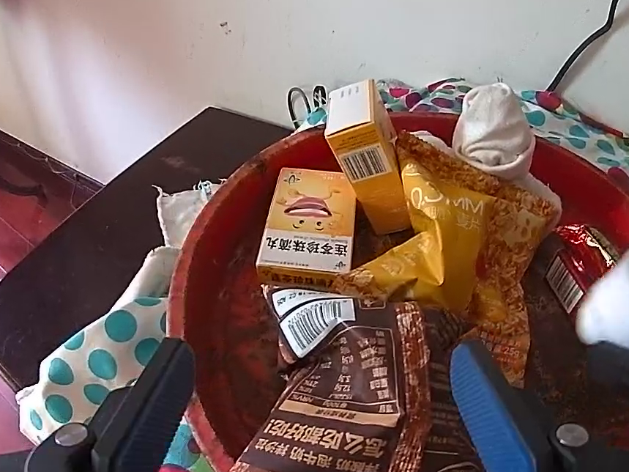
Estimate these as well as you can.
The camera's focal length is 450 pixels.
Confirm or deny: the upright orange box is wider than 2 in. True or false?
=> False.
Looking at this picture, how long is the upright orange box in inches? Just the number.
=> 3.9
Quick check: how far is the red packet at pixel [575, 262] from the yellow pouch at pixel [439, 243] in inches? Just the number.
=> 4.0
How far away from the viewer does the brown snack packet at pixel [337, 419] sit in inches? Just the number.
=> 5.9
